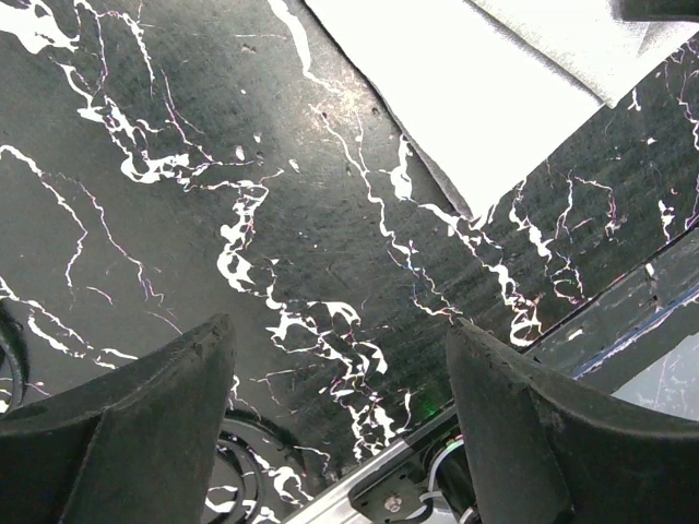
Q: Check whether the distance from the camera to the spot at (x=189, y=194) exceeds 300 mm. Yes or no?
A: no
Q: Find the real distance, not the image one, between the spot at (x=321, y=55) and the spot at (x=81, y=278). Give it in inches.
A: Estimated: 6.5 in.
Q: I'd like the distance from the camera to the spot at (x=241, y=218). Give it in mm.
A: Approximately 253 mm.
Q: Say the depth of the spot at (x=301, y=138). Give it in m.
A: Roughly 0.243 m.
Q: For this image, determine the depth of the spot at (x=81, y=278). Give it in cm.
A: It's 24.2 cm away.
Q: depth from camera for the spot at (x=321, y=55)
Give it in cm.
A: I'd estimate 22.7 cm.
